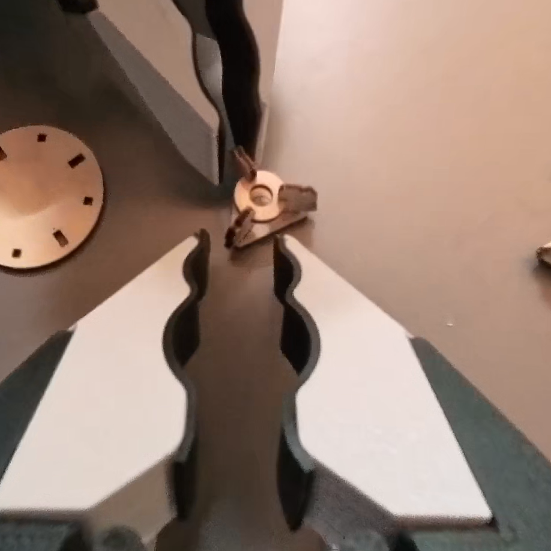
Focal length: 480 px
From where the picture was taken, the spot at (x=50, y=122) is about 6.9 inches away.
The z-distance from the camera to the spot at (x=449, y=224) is 6.7 inches.
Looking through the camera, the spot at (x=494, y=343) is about 6.4 inches away.
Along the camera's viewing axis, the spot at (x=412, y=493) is 2.6 inches out.
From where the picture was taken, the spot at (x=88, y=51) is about 7.1 inches away.
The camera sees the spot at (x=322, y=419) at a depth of 3.0 inches.
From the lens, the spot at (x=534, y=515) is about 2.6 inches away.
